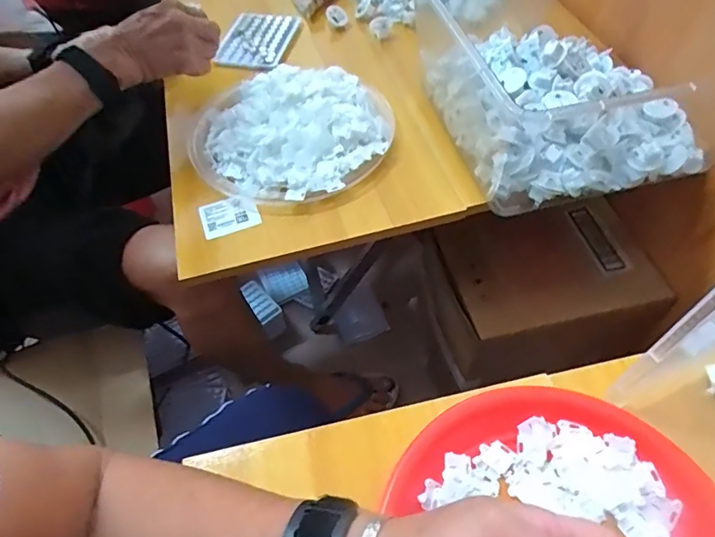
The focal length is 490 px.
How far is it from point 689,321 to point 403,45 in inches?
23.03

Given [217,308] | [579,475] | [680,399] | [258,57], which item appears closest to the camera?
[579,475]

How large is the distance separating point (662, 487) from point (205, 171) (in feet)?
1.64

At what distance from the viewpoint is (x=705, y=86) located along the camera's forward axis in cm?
56.7

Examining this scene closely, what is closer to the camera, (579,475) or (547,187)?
(579,475)

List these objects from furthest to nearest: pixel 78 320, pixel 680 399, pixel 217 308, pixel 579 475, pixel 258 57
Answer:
pixel 258 57
pixel 78 320
pixel 217 308
pixel 680 399
pixel 579 475

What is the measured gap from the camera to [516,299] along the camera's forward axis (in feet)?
2.23

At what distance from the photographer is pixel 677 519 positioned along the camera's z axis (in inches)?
12.82

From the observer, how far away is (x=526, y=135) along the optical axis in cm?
48.8

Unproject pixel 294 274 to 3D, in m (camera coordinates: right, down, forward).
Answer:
(-0.128, 0.013, 0.987)

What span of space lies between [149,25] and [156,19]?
0.02 meters

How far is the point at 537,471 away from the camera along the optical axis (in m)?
0.35

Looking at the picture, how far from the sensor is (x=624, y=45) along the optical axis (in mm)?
643

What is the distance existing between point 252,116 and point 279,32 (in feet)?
0.79

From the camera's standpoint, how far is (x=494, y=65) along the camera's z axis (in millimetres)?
542

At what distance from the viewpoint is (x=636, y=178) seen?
50.0 cm

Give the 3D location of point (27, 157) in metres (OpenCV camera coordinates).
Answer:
(-0.297, -0.100, 0.438)

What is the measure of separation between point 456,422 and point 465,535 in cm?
12.5

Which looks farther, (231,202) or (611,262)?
(611,262)

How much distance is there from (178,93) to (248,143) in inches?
7.48

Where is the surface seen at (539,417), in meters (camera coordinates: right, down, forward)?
(0.136, 0.112, 0.363)

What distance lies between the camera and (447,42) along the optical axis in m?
0.56
